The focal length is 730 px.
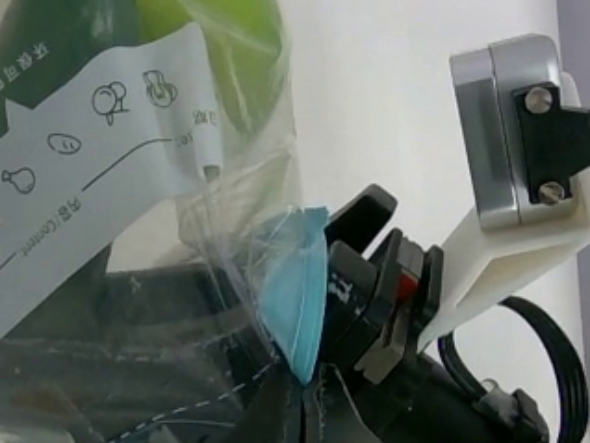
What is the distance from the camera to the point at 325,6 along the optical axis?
17.23 inches

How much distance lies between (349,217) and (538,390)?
1.457 feet

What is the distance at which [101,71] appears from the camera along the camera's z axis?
0.545ft

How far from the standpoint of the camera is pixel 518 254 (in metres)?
0.167

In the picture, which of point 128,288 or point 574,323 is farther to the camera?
point 574,323

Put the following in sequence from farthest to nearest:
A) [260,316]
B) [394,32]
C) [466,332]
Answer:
[466,332] > [394,32] > [260,316]

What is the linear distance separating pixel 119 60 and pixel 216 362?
71 mm

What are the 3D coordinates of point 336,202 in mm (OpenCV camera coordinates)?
(25, -10, 432)

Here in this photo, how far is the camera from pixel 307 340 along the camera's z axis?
137 mm

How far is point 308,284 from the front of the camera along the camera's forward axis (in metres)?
0.142

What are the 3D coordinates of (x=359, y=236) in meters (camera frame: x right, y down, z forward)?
(0.019, 0.005, 0.218)

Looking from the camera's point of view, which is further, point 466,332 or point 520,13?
point 520,13

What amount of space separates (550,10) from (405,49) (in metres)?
0.231

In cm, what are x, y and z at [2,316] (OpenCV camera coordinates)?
(-6.9, 2.2, 17.0)

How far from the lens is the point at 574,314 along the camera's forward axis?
65.1 centimetres

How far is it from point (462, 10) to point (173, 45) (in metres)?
0.415

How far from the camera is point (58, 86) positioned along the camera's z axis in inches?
6.56

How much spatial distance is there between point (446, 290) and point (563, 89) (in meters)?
0.053

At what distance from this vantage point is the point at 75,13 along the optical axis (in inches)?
6.70

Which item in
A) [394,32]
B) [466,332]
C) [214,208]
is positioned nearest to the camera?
[214,208]

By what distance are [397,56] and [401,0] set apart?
3.8 centimetres

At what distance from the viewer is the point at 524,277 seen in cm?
16.6

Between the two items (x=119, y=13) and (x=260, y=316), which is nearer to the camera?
(x=260, y=316)
